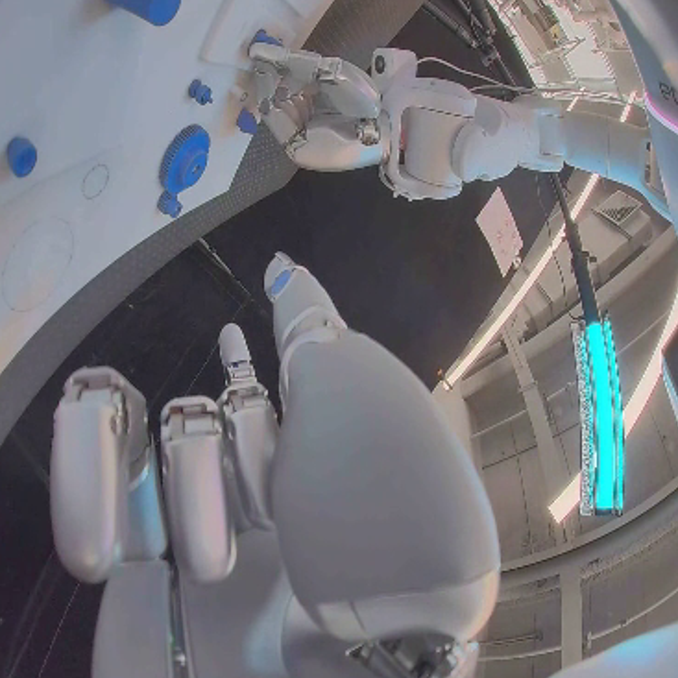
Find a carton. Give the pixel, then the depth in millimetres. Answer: I don't see any carton in this image.
In terms of distance from the camera, does the point at x=146, y=329 exceed the point at x=324, y=224? True or false? Answer: False.
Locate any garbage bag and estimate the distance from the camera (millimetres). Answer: I can't spot any garbage bag.
